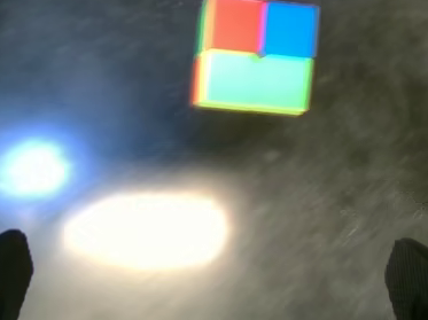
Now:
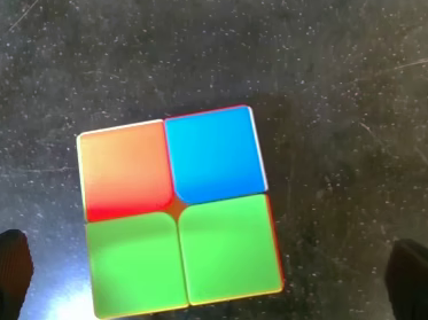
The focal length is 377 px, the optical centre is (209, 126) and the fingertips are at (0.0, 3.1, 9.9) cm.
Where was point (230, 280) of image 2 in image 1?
[276, 98]
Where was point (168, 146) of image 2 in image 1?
[265, 16]
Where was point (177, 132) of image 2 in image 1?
[272, 10]
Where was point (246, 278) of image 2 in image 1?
[285, 99]
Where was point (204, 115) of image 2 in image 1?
[290, 4]
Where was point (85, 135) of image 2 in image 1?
out of view
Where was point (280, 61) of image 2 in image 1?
out of view
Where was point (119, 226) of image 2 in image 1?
[227, 54]
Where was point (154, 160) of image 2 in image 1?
[254, 22]
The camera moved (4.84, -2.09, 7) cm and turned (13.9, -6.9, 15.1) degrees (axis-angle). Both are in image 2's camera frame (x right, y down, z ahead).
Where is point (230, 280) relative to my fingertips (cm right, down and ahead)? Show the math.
Match in image 1: (276, 98)
Lens distortion: small
Corrected for the turn = (276, 98) rotated by (-13.9, 6.9, -15.1) degrees = (327, 166)
Disparity in y = 166 - 280 = -114 px
Pixels from centre = 166 - 126 = 40 px
Depth = (focal length * move down - pixels from centre * move ahead) / disparity = (377 * (-2.09) - 40 * 7) / (-114) = (-787.93 - 280) / (-114) = -1067.93 / (-114) = 9.4 cm
Right of the camera = (x - centre x) * depth / focal length = (230 - 209) * 9.4 / 377 = 0.5 cm
Down from the camera = (y - centre y) * depth / focal length = (280 - 126) * 9.4 / 377 = 3.8 cm
Offset = (right, down, depth) - fingertips = (0.5, 3.8, 9.4) - (0.0, 3.1, 9.9) = (0.5, 0.7, -0.5) cm
If I closed now, would that point be between the fingertips? yes
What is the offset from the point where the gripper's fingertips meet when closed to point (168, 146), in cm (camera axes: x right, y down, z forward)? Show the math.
Match in image 1: (265, 16)
Lens distortion: small
Corrected for the turn = (265, 16) rotated by (-13.9, 6.9, -15.1) degrees = (290, 92)
Disparity in x = 290 - 168 = 122 px
Pixels from centre = 290 - 209 = 81 px
Depth = (focal length * move right - pixels from centre * move ahead) / disparity = (377 * 4.84 - 81 * 7) / 122 = (1824.68 - 567) / 122 = 1257.68 / 122 = 10.3 cm
Right of the camera = (x - centre x) * depth / focal length = (168 - 209) * 10.3 / 377 = -1.1 cm
Down from the camera = (y - centre y) * depth / focal length = (146 - 126) * 10.3 / 377 = 0.5 cm
Offset = (right, down, depth) - fingertips = (-1.1, 0.5, 10.3) - (0.0, 3.1, 9.9) = (-1.1, -2.6, 0.4) cm
If I closed now, would that point be between the fingertips? no
